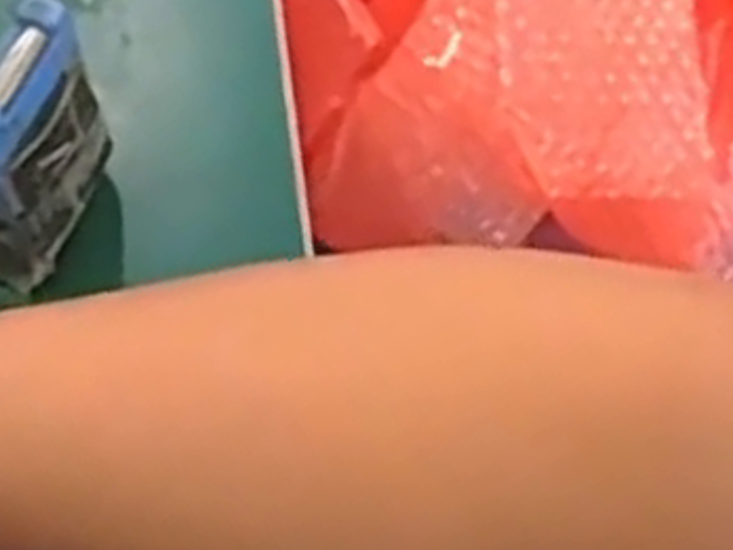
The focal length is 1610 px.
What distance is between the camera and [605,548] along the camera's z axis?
381 mm

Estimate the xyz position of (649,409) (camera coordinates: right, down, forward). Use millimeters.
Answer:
(62, 30, 368)

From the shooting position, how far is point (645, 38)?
0.788 m

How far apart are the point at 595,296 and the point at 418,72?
42.4cm

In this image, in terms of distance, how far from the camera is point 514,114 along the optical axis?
77.6cm

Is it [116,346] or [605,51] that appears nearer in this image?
[116,346]

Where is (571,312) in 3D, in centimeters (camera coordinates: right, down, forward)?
(4.6, 0.9, 37.5)

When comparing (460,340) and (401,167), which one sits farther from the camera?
(401,167)

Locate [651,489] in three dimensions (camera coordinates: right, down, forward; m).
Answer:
(0.064, 0.048, 0.373)

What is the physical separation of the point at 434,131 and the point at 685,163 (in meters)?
0.119

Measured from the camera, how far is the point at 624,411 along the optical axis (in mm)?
368

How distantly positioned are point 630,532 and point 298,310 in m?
0.091

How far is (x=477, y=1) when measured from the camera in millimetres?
792

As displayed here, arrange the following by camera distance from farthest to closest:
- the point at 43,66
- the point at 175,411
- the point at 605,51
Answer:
the point at 605,51 → the point at 43,66 → the point at 175,411

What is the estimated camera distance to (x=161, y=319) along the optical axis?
0.365 m

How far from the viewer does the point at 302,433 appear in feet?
1.190

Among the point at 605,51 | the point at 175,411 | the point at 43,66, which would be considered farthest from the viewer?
the point at 605,51

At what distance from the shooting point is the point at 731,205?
0.834 m

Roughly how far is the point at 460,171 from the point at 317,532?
43.1 cm

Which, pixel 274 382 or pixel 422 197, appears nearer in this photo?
pixel 274 382

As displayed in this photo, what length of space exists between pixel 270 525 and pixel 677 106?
0.467 meters

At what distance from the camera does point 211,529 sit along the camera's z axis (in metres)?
0.371

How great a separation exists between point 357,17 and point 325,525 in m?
0.488
